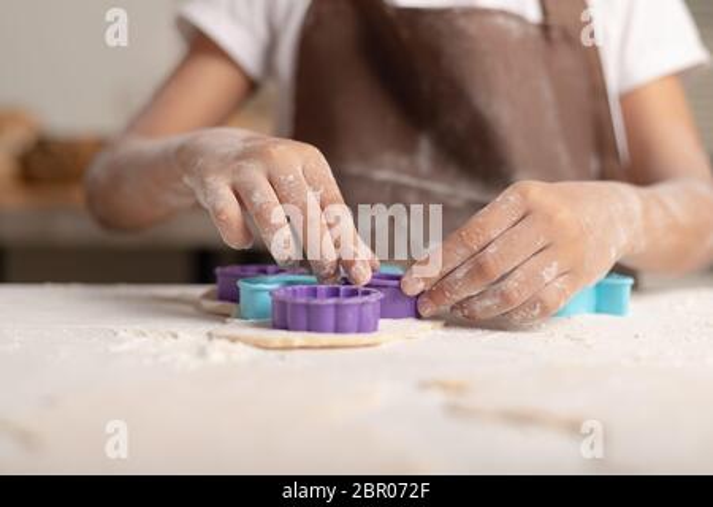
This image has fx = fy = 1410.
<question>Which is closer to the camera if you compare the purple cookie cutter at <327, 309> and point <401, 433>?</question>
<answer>Point <401, 433>.</answer>
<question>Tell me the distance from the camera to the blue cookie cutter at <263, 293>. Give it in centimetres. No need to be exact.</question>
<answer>88 centimeters.</answer>
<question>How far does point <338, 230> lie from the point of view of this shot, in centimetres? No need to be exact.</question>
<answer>86 centimeters.</answer>
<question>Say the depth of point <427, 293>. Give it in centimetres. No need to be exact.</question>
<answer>88 centimeters.</answer>
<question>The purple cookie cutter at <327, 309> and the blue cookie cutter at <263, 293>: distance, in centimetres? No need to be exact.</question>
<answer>6 centimeters.</answer>
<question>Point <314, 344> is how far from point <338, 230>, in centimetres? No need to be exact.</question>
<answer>8 centimeters.</answer>
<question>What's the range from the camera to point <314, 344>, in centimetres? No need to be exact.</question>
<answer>82 centimeters.</answer>
